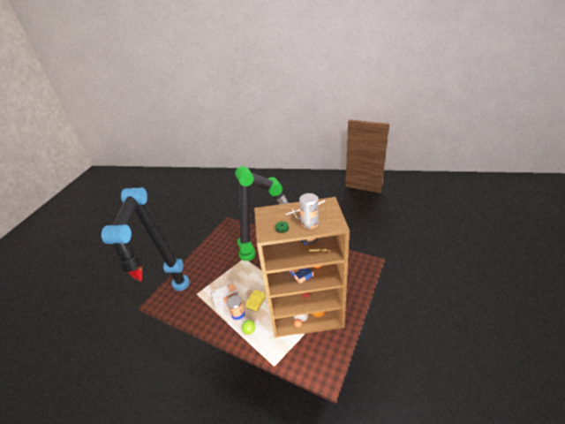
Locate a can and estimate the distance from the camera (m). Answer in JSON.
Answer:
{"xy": [309, 211], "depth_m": 1.144}

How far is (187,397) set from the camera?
6.426 feet

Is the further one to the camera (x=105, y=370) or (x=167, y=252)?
(x=105, y=370)

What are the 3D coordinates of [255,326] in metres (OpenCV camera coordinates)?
(-0.130, 0.552, 1.563)

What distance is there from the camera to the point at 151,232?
60.21 inches

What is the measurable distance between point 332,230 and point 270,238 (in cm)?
22.7

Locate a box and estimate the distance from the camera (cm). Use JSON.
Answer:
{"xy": [223, 295], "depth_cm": 167.8}

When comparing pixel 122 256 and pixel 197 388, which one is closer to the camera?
pixel 122 256

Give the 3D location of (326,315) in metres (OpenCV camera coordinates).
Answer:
(0.216, 0.512, 1.597)

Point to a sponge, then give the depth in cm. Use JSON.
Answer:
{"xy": [255, 300], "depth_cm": 167.5}

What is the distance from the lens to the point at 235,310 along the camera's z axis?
1583 millimetres

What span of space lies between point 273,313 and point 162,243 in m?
0.646

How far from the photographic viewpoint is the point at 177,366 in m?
2.123

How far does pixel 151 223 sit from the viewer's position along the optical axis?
4.917ft

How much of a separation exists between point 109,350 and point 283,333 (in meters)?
1.464

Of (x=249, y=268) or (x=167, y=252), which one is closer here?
(x=167, y=252)

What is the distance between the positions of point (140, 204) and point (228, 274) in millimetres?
689

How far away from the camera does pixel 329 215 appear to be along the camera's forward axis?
4.123 feet

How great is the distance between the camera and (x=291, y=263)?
50.29 inches

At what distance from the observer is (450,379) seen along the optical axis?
1.910 metres
